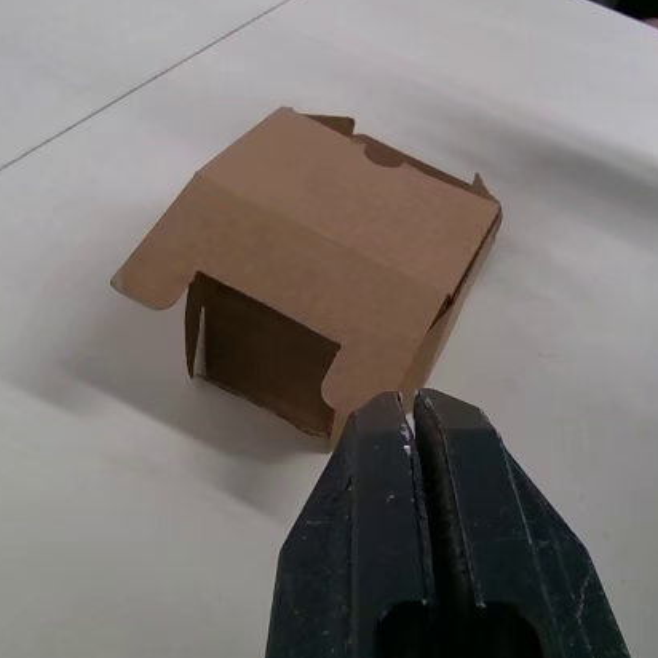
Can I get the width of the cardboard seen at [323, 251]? around 4.2 inches
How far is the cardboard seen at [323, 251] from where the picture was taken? around 8.5 inches
